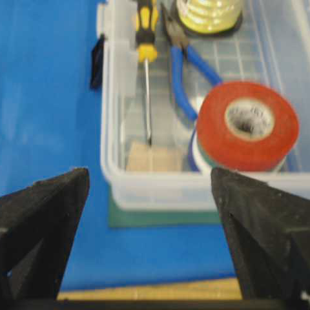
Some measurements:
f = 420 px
Query: Camera distance of the box near <192, 194>? Roughly is fine. Tell me briefly.
Result: Roughly 33 cm from the viewpoint.
Query: Camera distance of point <104, 101>? Roughly is fine. Tell me briefly.
Result: Roughly 32 cm from the viewpoint.
Query: Camera distance of point <175, 267>? Roughly is fine. Tell me briefly.
Result: Roughly 34 cm from the viewpoint.
Query: Camera distance of point <216, 148>? Roughly is fine. Tell me briefly.
Result: Roughly 31 cm from the viewpoint.
Query: Camera distance of point <252, 92>? Roughly is fine. Tell me briefly.
Result: Roughly 33 cm from the viewpoint.
Query: Camera distance of point <248, 218>? Roughly is fine. Tell me briefly.
Result: Roughly 12 cm from the viewpoint.
Query: What distance separates point <97, 252> from the camera? Roughly is fine. Tell me briefly.
Result: Roughly 34 cm from the viewpoint.
